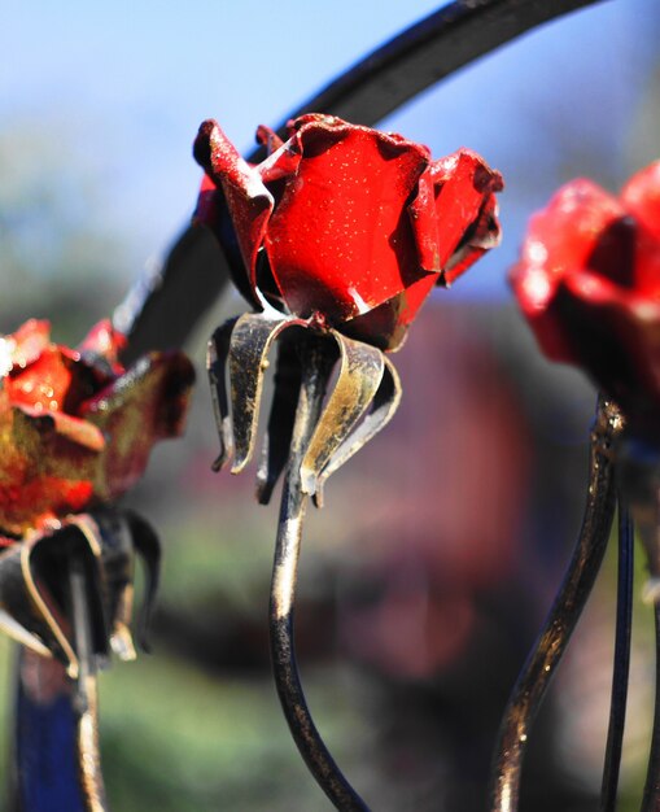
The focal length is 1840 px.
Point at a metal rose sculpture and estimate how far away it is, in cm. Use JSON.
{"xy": [324, 311], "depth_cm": 42.9}
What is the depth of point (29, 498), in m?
0.49
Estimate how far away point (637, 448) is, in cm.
34.0
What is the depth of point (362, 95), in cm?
52.2
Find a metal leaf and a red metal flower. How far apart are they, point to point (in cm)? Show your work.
Metal leaf: pixel (279, 419), depth ≈ 45.3 cm
Red metal flower: pixel (345, 221), depth ≈ 42.0 cm
Offset in the image plane ≈ 4.8 cm
Depth offset = 45.3 − 42.0 = 3.3 cm
Distance = √(offset in the image plane² + depth offset²) = √(4.8² + 3.3²) = 5.8 cm
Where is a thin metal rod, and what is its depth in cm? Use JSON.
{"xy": [285, 593], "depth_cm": 42.7}
